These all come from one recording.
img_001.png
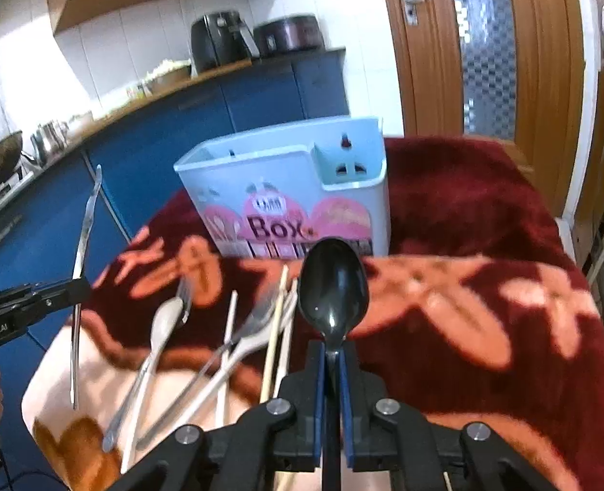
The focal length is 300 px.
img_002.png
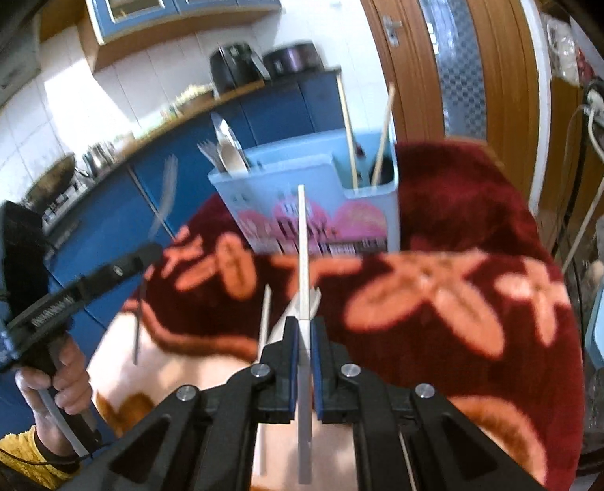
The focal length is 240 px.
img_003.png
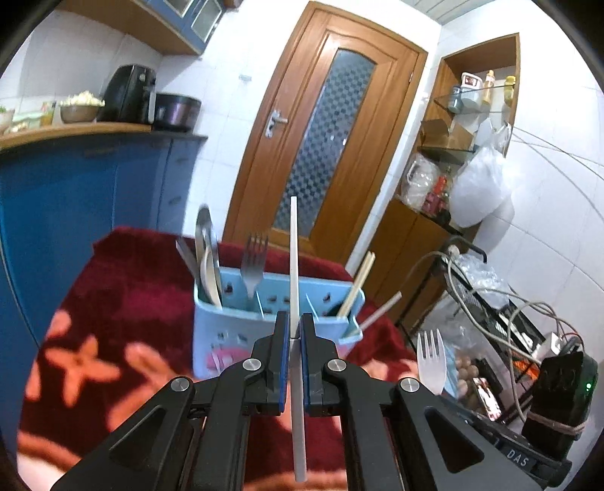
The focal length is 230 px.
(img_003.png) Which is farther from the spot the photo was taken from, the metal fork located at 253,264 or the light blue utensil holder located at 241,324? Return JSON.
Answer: {"answer": "metal fork"}
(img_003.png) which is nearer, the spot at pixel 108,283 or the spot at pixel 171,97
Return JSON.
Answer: {"answer": "spot at pixel 108,283"}
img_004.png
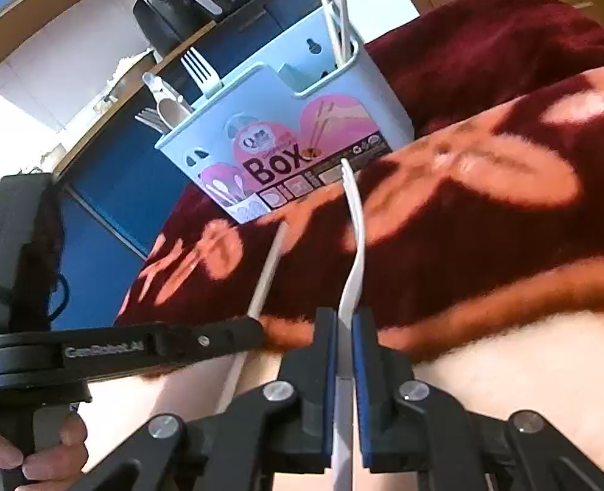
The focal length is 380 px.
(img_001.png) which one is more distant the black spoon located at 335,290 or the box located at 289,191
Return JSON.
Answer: {"answer": "box"}
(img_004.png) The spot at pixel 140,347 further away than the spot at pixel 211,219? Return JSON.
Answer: {"answer": false}
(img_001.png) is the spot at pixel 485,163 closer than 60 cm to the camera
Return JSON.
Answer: {"answer": true}
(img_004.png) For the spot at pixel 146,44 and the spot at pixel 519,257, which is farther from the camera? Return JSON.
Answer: {"answer": "spot at pixel 146,44"}
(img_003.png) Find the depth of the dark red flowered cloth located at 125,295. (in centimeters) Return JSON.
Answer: {"answer_cm": 26.3}
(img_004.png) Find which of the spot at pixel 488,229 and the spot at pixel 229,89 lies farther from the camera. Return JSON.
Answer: {"answer": "spot at pixel 229,89"}
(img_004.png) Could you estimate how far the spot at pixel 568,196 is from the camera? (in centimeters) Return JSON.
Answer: {"answer_cm": 13.4}
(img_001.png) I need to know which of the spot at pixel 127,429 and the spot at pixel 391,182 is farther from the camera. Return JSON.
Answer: {"answer": "spot at pixel 391,182"}
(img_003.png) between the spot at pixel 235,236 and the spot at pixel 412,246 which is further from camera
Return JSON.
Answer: {"answer": "spot at pixel 235,236"}
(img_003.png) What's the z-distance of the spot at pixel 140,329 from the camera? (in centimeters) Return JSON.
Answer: {"answer_cm": 23.8}
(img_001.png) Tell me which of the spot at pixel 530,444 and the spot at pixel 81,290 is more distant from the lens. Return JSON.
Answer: {"answer": "spot at pixel 81,290"}
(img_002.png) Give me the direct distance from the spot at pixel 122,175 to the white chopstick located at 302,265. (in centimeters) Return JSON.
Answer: {"answer_cm": 68.4}
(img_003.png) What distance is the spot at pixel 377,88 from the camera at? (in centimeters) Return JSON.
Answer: {"answer_cm": 109.3}
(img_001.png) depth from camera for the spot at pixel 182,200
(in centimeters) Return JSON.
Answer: {"answer_cm": 48.2}
